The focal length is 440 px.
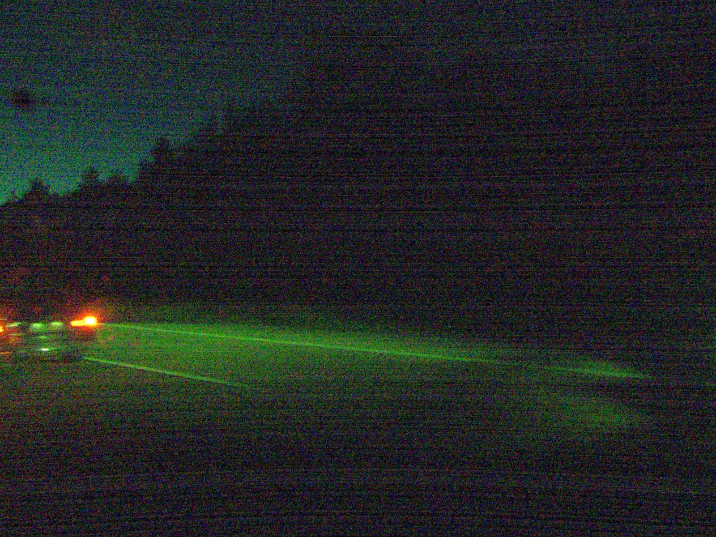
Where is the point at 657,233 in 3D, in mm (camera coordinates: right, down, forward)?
(10233, -1145, 15121)

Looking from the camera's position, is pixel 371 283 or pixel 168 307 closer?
pixel 371 283

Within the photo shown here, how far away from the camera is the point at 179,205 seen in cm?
4859

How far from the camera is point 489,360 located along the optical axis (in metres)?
8.35

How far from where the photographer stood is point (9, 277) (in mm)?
38653

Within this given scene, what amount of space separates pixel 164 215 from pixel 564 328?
42.5 meters

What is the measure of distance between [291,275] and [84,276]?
19299 millimetres

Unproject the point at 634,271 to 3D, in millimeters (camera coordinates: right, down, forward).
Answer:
(8358, 98, 13354)

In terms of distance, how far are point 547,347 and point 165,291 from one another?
71.7 feet

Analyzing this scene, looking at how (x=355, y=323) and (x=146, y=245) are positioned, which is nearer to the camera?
(x=355, y=323)

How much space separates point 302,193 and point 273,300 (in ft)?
63.4

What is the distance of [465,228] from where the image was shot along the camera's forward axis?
20.2m

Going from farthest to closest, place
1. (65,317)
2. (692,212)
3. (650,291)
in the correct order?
(692,212) → (650,291) → (65,317)

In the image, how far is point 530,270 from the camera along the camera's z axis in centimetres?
1515

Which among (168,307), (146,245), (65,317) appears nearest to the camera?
(65,317)

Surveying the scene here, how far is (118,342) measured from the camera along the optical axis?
668cm

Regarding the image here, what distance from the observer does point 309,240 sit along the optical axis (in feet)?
78.1

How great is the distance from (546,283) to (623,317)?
4.11 metres

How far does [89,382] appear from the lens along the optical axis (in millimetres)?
6543

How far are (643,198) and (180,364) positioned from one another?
17.6 m

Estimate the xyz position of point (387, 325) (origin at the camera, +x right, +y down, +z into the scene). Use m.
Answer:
(0.94, 1.75, 13.94)

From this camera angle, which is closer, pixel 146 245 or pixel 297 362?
pixel 297 362

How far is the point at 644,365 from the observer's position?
8059 millimetres
